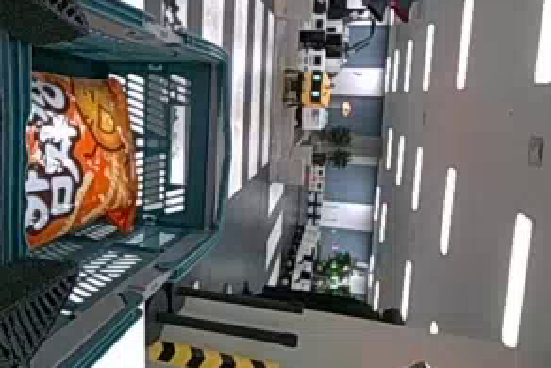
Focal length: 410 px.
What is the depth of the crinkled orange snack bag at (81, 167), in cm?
35.7
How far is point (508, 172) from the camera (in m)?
4.252
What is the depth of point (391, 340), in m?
2.607
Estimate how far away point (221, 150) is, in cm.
47.1
